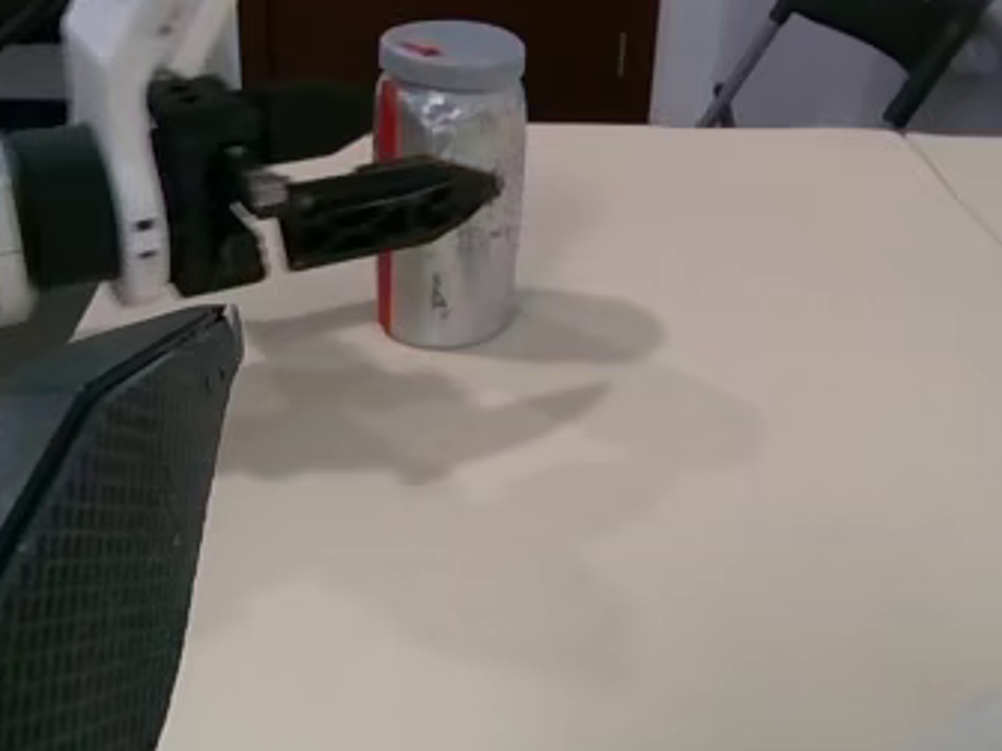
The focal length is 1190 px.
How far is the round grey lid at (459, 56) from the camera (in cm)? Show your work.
Physical span ≈ 4.8 cm
Edge pixels: (380, 56), (523, 56)
Span in the image = 523 - 380 = 143 px
Depth = focal length · physical span / span in the image = 1190 · 4.8 / 143 = 39.9 cm
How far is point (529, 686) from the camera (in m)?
0.29
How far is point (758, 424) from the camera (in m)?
0.40
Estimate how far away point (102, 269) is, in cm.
34.5
